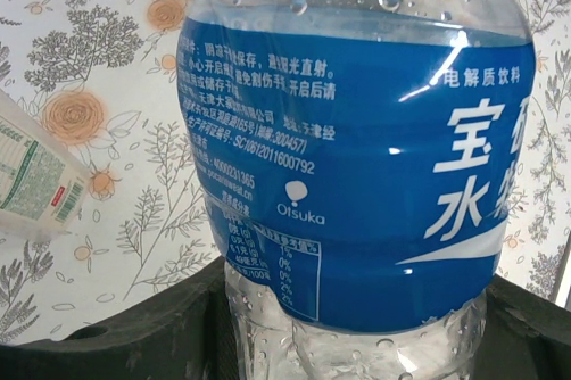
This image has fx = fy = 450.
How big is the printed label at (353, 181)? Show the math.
Actual span ~ 5.5 cm
Edge pixels: (198, 170), (509, 192)
Apparent span = sqrt((509 - 198)**2 + (192 - 170)**2) = 312 px
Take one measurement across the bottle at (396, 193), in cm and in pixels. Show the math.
Actual span ~ 5.4 cm
Edge pixels: (205, 193), (509, 193)
Apparent span = 509 - 205 = 304 px
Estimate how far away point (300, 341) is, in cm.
8.1
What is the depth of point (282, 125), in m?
0.063
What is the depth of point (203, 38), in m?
0.069
